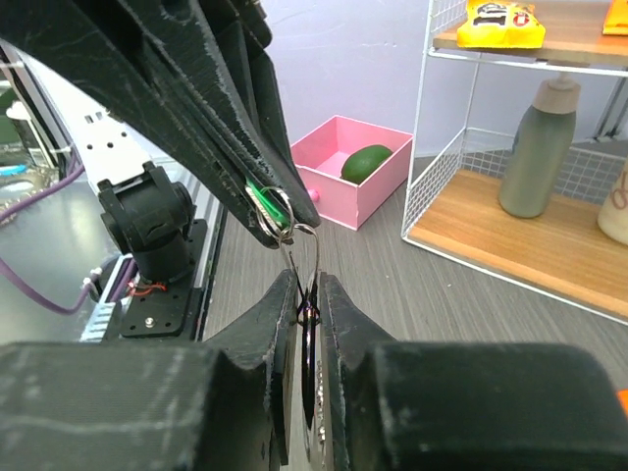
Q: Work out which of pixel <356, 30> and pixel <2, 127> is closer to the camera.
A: pixel <356, 30>
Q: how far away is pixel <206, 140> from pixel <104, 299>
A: 434 millimetres
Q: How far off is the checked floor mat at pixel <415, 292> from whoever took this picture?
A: I don't see a checked floor mat.
